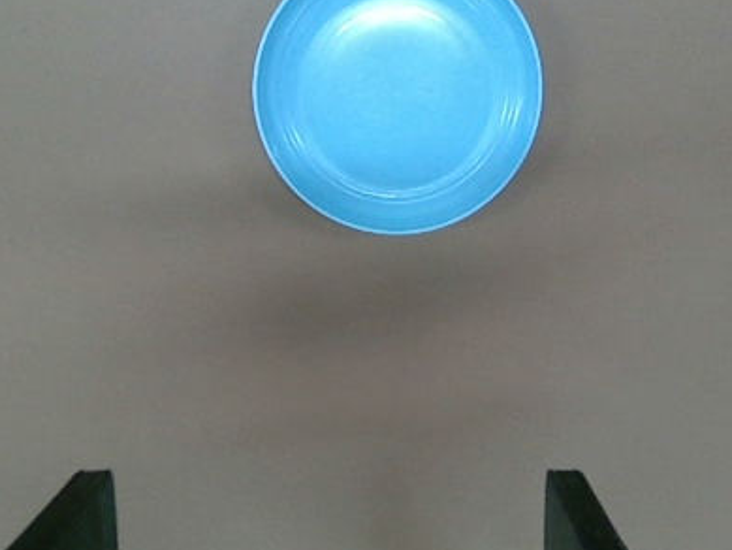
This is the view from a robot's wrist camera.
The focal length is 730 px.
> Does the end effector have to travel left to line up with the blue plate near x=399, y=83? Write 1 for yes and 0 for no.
0
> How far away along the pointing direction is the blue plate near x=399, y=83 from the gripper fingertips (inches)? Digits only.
14.3
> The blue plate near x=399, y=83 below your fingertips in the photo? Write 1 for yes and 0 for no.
0
